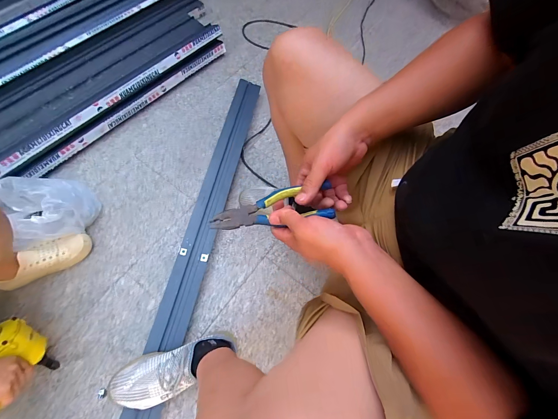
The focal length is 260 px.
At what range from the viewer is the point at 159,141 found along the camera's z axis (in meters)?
0.99

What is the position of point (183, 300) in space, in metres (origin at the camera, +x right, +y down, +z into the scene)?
(-0.270, 0.258, 0.738)

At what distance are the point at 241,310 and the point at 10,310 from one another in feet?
2.15

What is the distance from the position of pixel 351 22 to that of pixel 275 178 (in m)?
1.00

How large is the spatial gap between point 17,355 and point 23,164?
582 mm

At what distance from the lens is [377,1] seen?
145.2 centimetres

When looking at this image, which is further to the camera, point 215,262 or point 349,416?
point 215,262

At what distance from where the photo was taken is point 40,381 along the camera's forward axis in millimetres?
685

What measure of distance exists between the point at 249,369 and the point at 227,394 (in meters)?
0.07

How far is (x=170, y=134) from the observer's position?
3.303ft

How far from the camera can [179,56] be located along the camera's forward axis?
105.5 centimetres

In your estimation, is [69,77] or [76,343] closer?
[76,343]

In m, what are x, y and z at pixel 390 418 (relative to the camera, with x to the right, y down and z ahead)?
(0.108, 0.202, 0.253)

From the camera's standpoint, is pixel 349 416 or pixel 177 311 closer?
pixel 349 416

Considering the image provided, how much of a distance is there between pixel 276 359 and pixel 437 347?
547mm

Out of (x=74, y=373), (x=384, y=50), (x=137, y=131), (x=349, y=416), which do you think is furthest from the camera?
(x=384, y=50)

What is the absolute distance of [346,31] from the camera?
1318 mm

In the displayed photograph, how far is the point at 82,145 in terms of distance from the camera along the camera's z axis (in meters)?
0.94

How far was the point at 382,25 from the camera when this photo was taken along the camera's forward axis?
1.37 meters

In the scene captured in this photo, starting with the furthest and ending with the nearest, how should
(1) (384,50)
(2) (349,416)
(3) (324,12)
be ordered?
1. (3) (324,12)
2. (1) (384,50)
3. (2) (349,416)

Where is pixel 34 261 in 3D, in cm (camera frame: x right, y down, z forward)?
(-68.2, 14.4, 72.9)

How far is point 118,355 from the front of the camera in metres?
0.71

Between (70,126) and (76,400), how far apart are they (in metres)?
0.82
